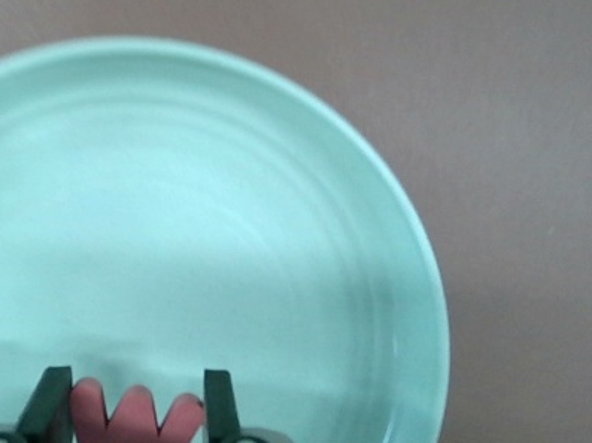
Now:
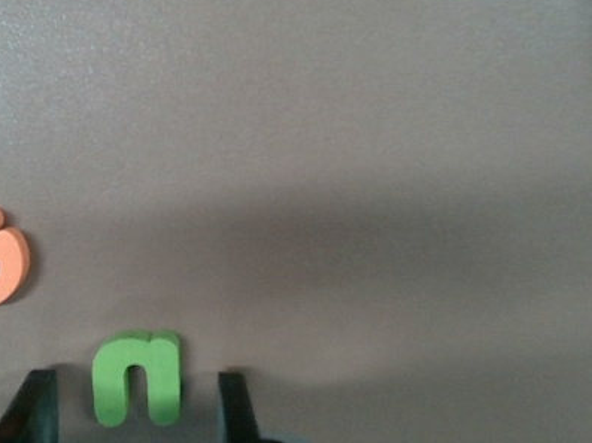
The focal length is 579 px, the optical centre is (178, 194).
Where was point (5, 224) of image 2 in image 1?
out of view
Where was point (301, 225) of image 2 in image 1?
out of view
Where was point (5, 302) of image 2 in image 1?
out of view
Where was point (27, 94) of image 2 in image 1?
out of view
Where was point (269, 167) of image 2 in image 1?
out of view
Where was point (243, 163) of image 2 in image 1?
out of view
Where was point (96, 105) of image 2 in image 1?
out of view
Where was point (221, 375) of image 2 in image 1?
on the gripper
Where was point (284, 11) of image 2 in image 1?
out of view
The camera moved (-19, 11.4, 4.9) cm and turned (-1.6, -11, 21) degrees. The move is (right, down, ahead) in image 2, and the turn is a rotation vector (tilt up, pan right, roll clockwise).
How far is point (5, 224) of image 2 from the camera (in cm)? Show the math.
Match in image 1: out of view, so can't triangulate
Depth by eye: about 15.8 cm
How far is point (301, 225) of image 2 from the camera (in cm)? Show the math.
Match in image 1: out of view, so can't triangulate
Depth by eye: about 15.6 cm
